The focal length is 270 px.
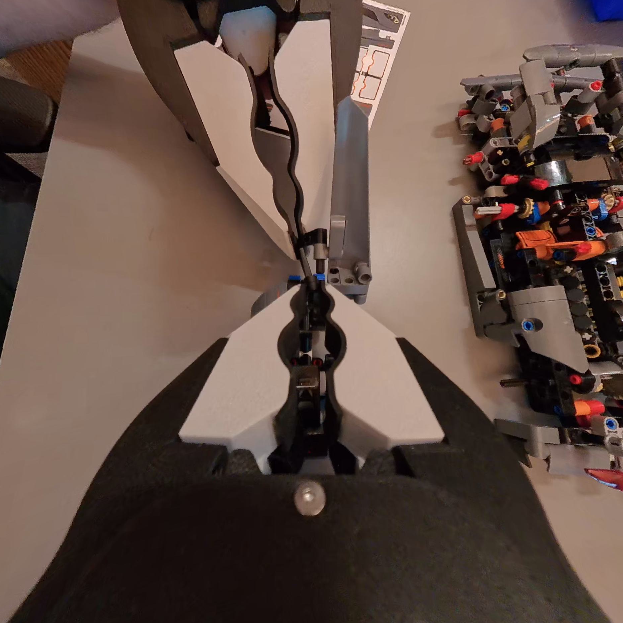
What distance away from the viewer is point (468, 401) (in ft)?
0.24

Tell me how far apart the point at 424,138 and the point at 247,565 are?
26.9cm

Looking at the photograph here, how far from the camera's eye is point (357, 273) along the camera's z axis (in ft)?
0.47

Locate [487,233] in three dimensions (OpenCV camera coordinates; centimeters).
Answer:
(12.6, -5.6, 19.2)

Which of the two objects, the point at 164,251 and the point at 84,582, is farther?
the point at 164,251

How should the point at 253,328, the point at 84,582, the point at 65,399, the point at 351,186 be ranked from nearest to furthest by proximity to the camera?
the point at 84,582 → the point at 253,328 → the point at 351,186 → the point at 65,399

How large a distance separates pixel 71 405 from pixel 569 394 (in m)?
0.30

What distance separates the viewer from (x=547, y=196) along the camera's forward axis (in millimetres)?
173

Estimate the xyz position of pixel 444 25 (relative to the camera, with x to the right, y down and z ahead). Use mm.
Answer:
(118, -254, 238)

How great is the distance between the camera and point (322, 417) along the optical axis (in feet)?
0.44

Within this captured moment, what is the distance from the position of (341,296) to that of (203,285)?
114 mm

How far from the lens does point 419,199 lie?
0.673 feet

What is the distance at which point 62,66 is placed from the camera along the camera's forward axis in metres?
0.44

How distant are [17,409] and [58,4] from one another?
0.25 metres

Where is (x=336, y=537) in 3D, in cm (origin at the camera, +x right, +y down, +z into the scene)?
(0.4, 3.7, 4.4)

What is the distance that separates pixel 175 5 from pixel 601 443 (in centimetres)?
26.9

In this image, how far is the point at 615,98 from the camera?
16.3 cm

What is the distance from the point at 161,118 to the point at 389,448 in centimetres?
27.6

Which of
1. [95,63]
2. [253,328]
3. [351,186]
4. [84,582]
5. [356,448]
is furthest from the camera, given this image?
[95,63]

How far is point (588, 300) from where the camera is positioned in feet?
0.54

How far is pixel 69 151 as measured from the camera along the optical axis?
206mm

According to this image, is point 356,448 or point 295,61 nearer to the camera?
point 356,448

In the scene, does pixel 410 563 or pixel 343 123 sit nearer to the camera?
pixel 410 563
